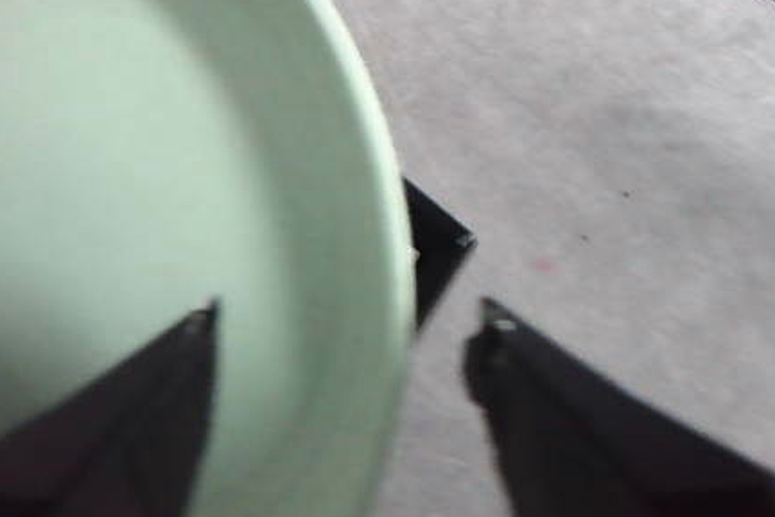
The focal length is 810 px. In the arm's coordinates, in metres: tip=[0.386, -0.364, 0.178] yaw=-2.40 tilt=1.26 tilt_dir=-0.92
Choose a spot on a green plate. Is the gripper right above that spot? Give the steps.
Green plate: pixel (85, 162)
Where the gripper would land: (271, 515)
Error right in the picture ≈ -0.061 m
Error up in the picture ≈ 0.089 m
Picture right, in the arm's axes = (cos(yaw), sin(yaw)) = (cos(-2.40), sin(-2.40)) = (-0.737, -0.675)
Picture up, in the arm's axes = (-sin(yaw), cos(yaw)) = (0.675, -0.737)
Move = error right × picture right + error up × picture up = -0.061 × (-0.737, -0.675) + 0.089 × (0.675, -0.737) = (0.105, -0.024) m
New position = tip + move = (0.386, -0.364) + (0.105, -0.024) = (0.491, -0.388) m
Distance to move = √(0.105² + (-0.024)²) = 0.108 m
Lined up (within 0.02 m)? 0.108 ≥ 0.02, so no
